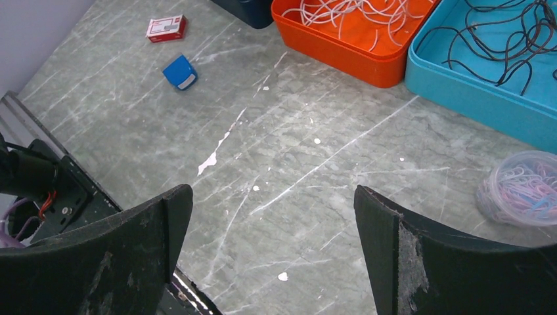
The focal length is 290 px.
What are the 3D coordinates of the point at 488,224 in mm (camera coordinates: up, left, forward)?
(-64, -193, 266)

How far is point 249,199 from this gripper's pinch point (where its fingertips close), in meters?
0.21

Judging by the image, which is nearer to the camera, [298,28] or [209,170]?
[298,28]

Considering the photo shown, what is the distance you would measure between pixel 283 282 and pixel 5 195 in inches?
20.49

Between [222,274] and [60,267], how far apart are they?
11.50 inches

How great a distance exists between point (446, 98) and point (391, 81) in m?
0.06

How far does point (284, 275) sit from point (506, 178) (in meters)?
0.23

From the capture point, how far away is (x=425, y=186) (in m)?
0.29

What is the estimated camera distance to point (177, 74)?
1.425ft

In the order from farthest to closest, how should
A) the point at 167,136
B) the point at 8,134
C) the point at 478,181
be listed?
1. the point at 8,134
2. the point at 167,136
3. the point at 478,181

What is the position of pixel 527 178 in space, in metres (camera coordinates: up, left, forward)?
(-0.018, -0.194, 0.224)

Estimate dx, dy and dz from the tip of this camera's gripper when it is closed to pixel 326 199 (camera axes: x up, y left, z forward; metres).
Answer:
(-0.030, -0.054, 0.172)

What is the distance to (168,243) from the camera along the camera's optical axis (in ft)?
0.38

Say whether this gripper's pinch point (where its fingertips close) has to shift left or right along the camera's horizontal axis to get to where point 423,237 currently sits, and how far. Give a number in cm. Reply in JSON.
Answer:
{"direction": "right", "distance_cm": 4.3}

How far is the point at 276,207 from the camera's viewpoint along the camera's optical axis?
336 millimetres

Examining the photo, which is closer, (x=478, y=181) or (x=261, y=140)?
(x=478, y=181)

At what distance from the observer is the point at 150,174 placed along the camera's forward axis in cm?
41.2

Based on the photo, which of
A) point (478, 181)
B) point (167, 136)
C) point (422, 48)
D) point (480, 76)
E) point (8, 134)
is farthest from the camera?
point (8, 134)

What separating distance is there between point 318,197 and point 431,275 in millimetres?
254

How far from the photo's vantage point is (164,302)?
0.11 meters

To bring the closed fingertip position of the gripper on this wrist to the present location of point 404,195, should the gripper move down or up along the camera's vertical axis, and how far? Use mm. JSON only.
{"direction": "down", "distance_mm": 22}

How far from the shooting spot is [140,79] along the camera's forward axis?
488mm

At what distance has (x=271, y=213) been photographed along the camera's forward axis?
335 mm

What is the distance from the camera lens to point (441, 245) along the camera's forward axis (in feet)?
0.22

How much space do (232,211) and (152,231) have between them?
252 mm

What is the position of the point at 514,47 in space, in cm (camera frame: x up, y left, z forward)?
(11.9, -25.3, 30.9)

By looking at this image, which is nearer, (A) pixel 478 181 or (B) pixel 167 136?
(A) pixel 478 181
